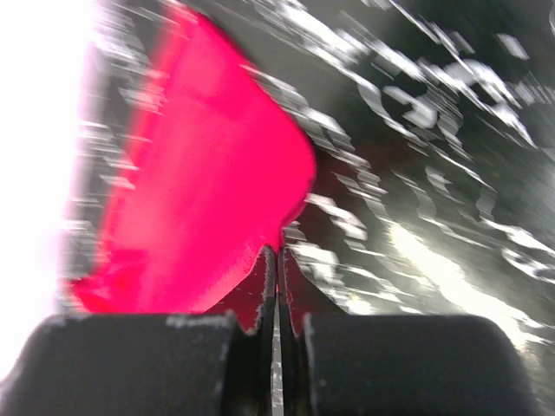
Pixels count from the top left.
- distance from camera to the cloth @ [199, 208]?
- Approximately 37.1 centimeters.
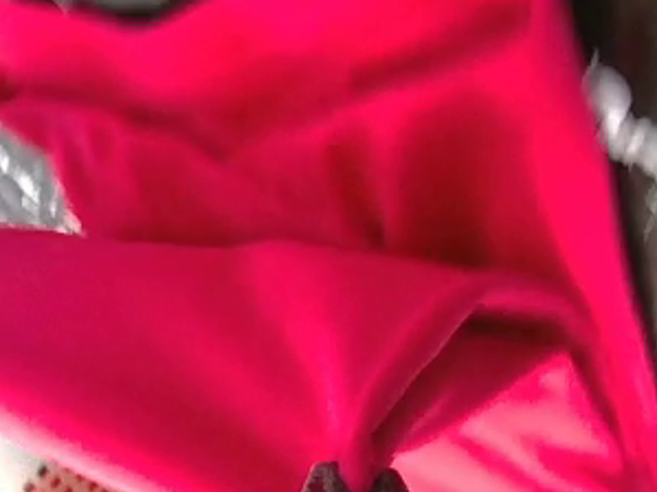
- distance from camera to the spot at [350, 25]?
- Approximately 19.0 centimeters.
